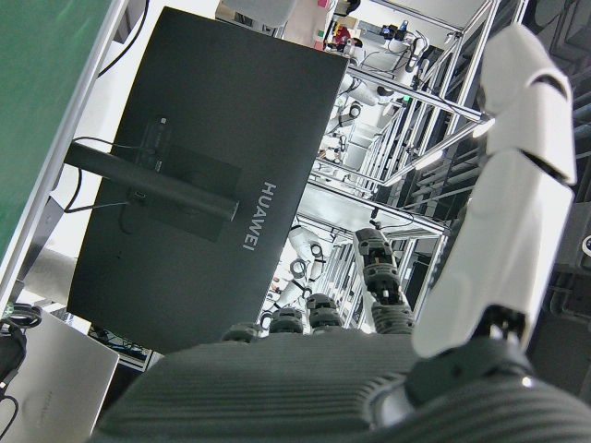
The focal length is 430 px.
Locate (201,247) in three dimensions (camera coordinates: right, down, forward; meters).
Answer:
(-0.146, 0.036, 0.660)

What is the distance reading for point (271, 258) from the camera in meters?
0.65

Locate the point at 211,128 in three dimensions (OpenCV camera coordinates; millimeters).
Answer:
(-130, -148, 659)

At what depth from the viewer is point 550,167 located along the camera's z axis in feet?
0.26

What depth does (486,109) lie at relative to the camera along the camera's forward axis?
9.6cm

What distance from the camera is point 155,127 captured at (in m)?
0.67

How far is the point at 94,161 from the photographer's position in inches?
22.74

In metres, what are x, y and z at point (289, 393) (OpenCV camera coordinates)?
(-0.001, 0.032, 0.082)

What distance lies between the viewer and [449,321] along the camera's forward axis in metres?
0.08

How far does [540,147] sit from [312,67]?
60.5 cm

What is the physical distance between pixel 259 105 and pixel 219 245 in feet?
0.72

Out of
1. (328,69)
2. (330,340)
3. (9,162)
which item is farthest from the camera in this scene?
(328,69)

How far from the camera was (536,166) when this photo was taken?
79mm

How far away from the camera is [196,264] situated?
0.66 metres

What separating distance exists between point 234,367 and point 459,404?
45 millimetres

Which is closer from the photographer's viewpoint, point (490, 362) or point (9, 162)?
point (490, 362)

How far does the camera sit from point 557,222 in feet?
0.26

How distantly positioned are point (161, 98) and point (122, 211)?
0.19 meters

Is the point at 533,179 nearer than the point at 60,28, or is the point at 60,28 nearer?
the point at 533,179

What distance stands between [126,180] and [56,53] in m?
0.37

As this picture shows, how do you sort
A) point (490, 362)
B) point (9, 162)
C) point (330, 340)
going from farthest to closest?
point (9, 162)
point (330, 340)
point (490, 362)

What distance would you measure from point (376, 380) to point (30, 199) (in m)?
0.23
